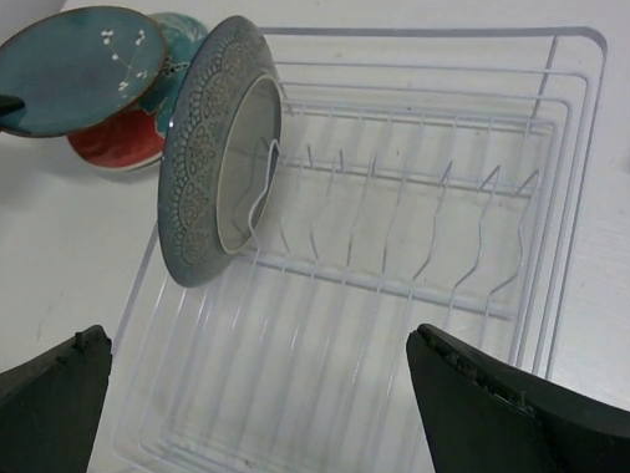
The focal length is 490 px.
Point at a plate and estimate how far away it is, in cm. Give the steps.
Location: (220, 151)
Edges: (193, 285), (248, 19)
Span in pixels = sqrt((248 - 193)**2 + (285 - 19)**2) = 272 px
Physical span ~ 19.6 cm
Distance = focal length * physical span / span in pixels = 490 * 19.6 / 272 = 35.3 cm
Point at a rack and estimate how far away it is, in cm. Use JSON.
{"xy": [422, 206], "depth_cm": 44.8}
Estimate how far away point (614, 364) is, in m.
0.361
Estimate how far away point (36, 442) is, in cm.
10.0
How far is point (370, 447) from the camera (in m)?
0.404
